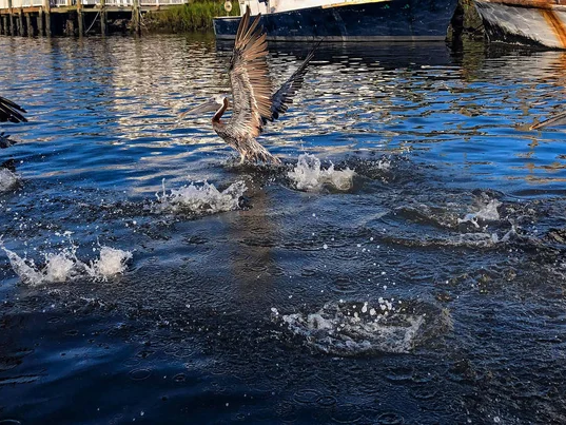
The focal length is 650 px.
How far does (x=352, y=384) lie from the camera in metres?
4.07

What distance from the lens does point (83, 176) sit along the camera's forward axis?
30.9 ft

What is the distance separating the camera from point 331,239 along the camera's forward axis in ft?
22.1

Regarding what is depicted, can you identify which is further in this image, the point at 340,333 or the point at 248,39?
the point at 248,39

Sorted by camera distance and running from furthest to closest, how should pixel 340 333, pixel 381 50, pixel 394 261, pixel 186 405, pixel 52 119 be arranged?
pixel 381 50 → pixel 52 119 → pixel 394 261 → pixel 340 333 → pixel 186 405

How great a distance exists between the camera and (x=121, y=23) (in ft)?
160

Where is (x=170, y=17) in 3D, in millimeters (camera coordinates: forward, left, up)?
(46879, 8188, 14156)

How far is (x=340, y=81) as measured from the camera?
19670mm

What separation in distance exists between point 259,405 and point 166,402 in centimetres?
58

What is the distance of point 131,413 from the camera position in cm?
385

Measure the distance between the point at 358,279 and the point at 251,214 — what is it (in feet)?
7.70

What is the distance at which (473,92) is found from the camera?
654 inches

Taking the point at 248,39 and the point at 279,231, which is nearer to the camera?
the point at 279,231

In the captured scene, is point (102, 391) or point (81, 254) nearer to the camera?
point (102, 391)

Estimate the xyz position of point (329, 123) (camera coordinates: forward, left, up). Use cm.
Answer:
(1325, -95, 181)

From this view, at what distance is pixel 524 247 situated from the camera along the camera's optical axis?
20.6ft

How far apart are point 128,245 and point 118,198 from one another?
5.76 ft

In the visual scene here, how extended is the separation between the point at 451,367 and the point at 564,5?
22112mm

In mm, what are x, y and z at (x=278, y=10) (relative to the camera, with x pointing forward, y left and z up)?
(33938, 222, 10608)

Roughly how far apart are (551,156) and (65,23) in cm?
4491

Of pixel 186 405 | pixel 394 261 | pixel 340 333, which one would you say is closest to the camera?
pixel 186 405

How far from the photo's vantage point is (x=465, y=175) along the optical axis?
8946 mm

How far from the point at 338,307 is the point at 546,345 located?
1.53 meters
